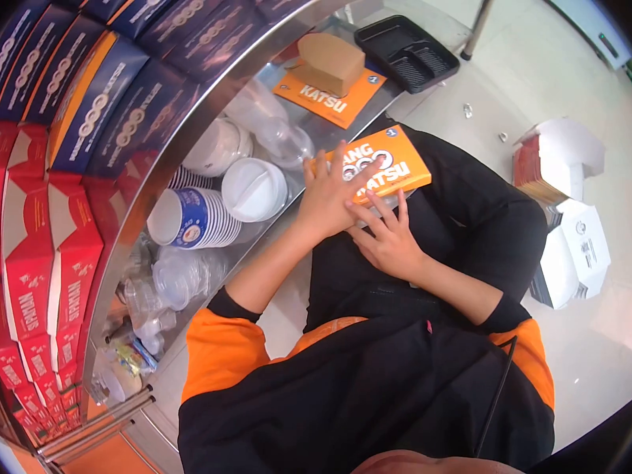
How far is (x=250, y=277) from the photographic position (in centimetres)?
34.1

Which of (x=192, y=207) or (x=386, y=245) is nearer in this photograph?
(x=386, y=245)

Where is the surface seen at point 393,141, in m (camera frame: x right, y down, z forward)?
(0.128, -0.157, 0.363)

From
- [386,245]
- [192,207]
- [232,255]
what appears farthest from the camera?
[232,255]

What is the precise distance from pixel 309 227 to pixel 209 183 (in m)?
0.347

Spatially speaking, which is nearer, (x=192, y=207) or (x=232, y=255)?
(x=192, y=207)

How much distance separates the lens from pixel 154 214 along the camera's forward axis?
39.5cm

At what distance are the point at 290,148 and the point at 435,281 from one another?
1.255 ft

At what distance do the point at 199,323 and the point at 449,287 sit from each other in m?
0.376

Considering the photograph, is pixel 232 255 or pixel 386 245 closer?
pixel 386 245

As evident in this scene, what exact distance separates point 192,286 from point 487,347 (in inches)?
23.34

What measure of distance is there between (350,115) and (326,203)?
0.257 metres

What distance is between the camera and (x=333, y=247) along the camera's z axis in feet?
1.582

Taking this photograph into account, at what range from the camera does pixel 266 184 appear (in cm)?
47.0

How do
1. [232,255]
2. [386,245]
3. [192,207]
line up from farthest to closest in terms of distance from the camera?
1. [232,255]
2. [192,207]
3. [386,245]

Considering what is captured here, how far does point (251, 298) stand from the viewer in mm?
340

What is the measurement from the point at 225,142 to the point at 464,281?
487 millimetres

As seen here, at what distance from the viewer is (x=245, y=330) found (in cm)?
31.3

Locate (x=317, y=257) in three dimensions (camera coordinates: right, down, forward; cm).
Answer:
(0.3, 4.3, 50.9)

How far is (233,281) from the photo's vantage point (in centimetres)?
35.2

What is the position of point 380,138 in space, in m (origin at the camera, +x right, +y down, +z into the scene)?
(0.107, -0.163, 0.374)

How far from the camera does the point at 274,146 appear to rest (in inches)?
17.04

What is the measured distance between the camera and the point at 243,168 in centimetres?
47.5
